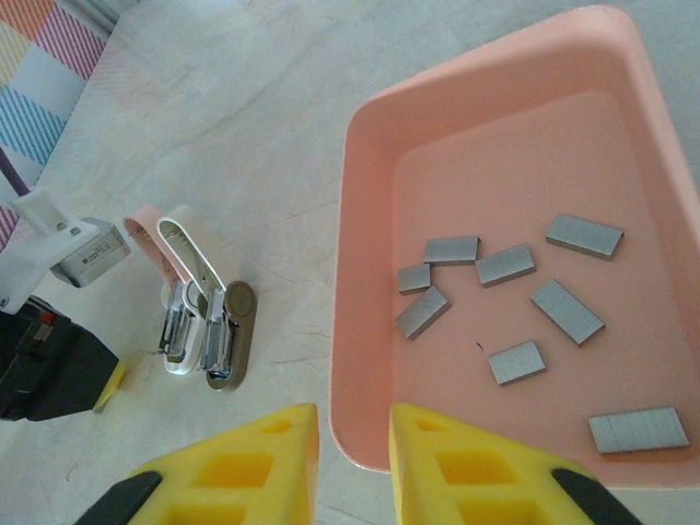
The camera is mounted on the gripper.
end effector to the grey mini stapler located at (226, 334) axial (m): 0.146
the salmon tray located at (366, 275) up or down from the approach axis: down
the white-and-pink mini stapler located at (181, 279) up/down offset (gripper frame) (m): 0.066 down
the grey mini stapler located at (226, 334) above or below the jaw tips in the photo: above
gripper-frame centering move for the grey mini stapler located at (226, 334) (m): 0.074 left and 0.080 down
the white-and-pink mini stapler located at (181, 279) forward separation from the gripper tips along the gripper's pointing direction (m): 0.190
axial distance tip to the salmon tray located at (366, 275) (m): 0.117
